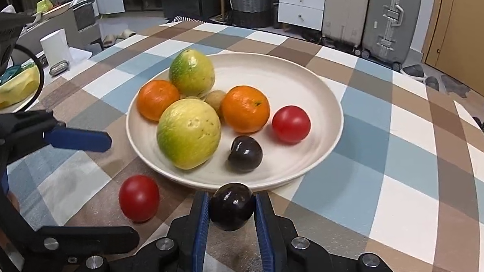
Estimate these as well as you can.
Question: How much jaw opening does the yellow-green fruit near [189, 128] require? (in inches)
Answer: My estimate is 2 inches.

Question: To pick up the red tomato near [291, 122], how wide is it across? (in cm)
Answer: That'd be about 3 centimeters.

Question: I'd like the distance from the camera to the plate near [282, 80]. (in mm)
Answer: Roughly 267 millimeters.

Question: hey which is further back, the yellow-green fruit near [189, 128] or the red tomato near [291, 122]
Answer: Farther: the red tomato

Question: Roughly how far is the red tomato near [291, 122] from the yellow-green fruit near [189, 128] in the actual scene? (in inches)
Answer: I'd say 3 inches.

